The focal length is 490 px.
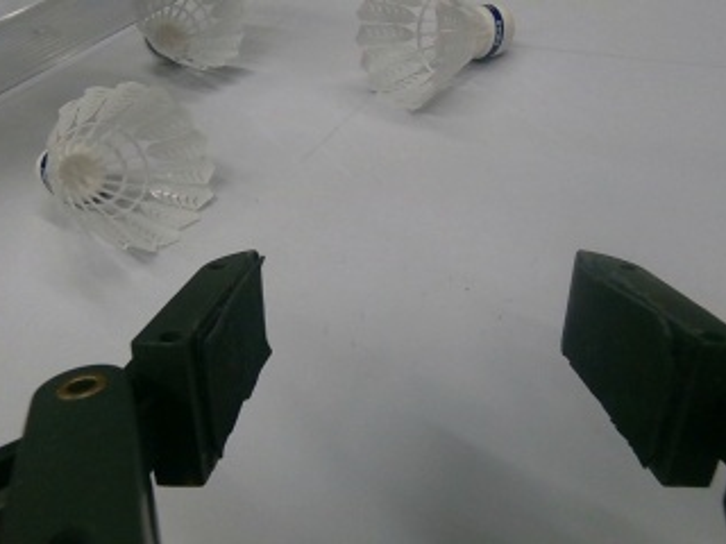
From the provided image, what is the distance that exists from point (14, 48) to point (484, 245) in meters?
0.413

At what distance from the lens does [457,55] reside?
0.759ft

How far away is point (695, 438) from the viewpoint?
69 mm

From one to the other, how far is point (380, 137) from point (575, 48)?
0.124 metres

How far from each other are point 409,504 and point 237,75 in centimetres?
26.3

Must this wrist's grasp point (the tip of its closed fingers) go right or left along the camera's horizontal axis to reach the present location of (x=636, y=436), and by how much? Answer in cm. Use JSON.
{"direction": "right", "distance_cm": 3.2}

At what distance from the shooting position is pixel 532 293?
0.515ft

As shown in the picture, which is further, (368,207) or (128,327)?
(368,207)

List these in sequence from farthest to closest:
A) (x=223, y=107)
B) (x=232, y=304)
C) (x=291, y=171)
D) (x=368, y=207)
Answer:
(x=223, y=107) → (x=291, y=171) → (x=368, y=207) → (x=232, y=304)

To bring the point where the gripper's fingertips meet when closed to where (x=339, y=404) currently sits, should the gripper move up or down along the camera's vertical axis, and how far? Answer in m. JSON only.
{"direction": "down", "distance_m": 0.031}

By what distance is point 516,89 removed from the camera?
0.790 ft

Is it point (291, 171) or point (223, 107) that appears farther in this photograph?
point (223, 107)

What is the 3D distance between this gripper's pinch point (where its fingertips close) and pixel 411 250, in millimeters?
67

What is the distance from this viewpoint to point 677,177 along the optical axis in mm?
183

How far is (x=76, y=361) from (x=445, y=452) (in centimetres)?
12.5

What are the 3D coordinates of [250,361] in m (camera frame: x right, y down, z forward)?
(-0.020, 0.016, 0.090)

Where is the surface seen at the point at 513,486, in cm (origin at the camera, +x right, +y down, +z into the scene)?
(3.7, 5.2, 11.9)

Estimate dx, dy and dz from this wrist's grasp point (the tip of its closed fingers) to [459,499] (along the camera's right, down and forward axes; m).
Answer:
(0.012, 0.049, 0.007)

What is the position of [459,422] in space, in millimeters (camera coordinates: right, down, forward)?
(26, 41, 132)

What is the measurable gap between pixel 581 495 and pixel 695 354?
0.065m

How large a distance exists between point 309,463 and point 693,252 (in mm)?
138

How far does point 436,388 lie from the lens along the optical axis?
140 millimetres

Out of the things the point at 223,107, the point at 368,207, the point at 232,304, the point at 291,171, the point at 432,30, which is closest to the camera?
the point at 232,304

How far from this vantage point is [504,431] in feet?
0.420

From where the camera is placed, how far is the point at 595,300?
0.288 feet

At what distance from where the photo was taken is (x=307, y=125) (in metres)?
0.246

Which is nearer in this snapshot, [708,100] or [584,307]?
[584,307]
